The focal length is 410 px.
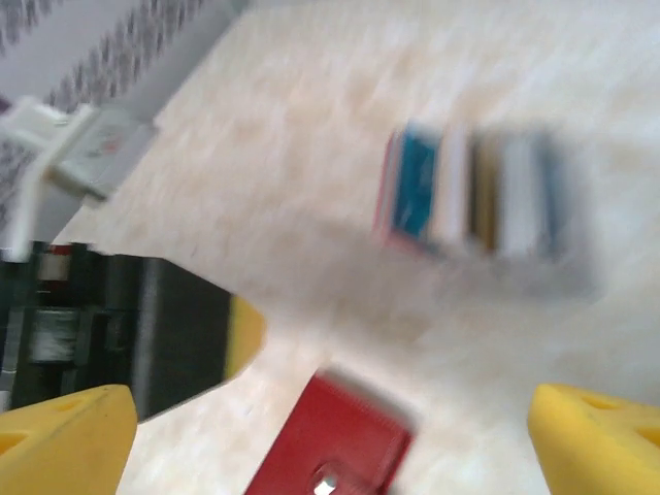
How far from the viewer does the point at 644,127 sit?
0.286 m

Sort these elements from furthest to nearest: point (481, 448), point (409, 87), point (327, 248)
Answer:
point (409, 87) → point (327, 248) → point (481, 448)

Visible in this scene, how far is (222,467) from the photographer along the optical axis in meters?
0.286

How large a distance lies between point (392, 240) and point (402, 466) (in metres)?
0.134

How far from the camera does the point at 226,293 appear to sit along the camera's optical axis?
166 millimetres

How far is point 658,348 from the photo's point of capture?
21.8cm

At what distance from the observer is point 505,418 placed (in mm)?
231

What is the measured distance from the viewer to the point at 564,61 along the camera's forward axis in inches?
13.65

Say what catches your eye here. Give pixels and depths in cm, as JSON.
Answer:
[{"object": "card holder", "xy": [330, 454], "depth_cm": 24.6}, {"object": "credit cards", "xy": [418, 186], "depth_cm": 25.6}]

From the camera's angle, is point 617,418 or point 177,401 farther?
point 177,401

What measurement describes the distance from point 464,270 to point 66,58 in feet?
2.032

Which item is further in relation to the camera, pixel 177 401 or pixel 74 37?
pixel 74 37

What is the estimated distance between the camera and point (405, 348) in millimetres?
276

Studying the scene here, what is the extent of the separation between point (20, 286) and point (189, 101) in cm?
54.3

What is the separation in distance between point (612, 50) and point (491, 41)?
0.107 meters

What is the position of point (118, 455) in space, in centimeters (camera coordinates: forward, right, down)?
(8.7, -4.6, 4.4)

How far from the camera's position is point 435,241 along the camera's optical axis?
0.793 ft

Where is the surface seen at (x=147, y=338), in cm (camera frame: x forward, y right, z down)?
(14.4, -6.5, 3.1)
